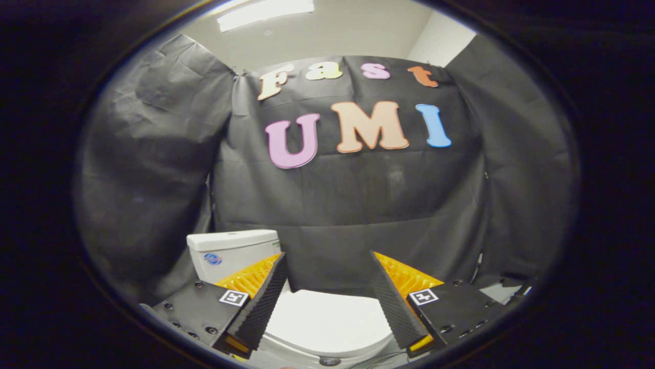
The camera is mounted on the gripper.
Q1. The white tank at x=233, y=253 and the spot at x=460, y=225: how much farther off is the second one? (Unit: centimetres) Digits only.
A1. 27.1

Q2. Give me the depth of the spot at x=213, y=100. (Unit: centimetres) Digits only.
A2. 65.4

Q3. How far is the spot at x=400, y=162 away from the white tank at x=233, y=253? (Unit: centimetres) Digits only.
A3. 78.0

Q4. What's the distance from my viewpoint to the spot at x=400, y=162? (Unit: centimetres) Digits only.
A4. 72.6

Q5. I'd like the distance from the camera to the spot at x=375, y=177. (Unit: centimetres) Digits only.
A5. 73.8

Q6. i need the depth for the spot at x=287, y=160
(Unit: centimetres) Digits only.
A6. 78.5

Q7. Calculate the distance from the spot at x=460, y=225 to the spot at x=438, y=254. (Unit: centimetres) Digits only.
A7. 21.0

